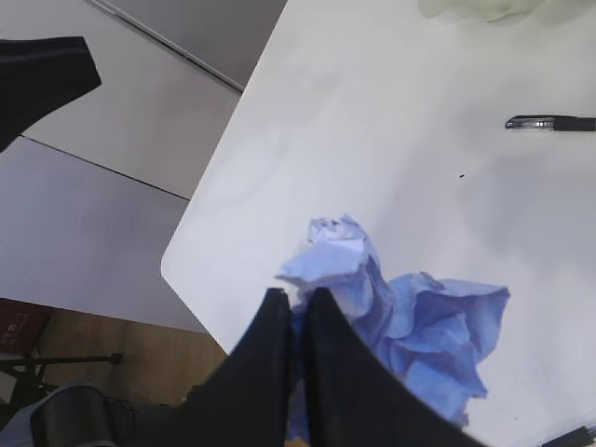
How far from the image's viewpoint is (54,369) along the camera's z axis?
3025 millimetres

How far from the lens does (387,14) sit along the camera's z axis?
1.879 feet

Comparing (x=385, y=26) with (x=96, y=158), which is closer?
(x=385, y=26)

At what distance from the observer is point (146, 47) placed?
3.840 feet

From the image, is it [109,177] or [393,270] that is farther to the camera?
[109,177]

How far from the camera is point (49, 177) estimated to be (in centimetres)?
131.2

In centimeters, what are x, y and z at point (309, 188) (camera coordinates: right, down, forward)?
(1.2, -2.1, 56.7)

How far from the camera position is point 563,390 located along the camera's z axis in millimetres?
307

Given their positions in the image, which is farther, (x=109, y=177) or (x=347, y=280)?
(x=109, y=177)

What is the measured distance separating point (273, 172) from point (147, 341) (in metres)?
2.00

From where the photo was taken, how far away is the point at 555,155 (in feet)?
1.19

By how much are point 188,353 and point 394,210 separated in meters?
1.82

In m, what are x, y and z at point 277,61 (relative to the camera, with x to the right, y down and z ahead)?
(-0.035, -0.228, 0.729)

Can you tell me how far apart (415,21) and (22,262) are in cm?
131.8

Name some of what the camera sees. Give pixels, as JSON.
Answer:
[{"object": "paper", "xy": [418, 327]}]

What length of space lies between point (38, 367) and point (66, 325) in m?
0.48

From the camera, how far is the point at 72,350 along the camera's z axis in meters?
3.01

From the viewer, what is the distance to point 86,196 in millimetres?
1382
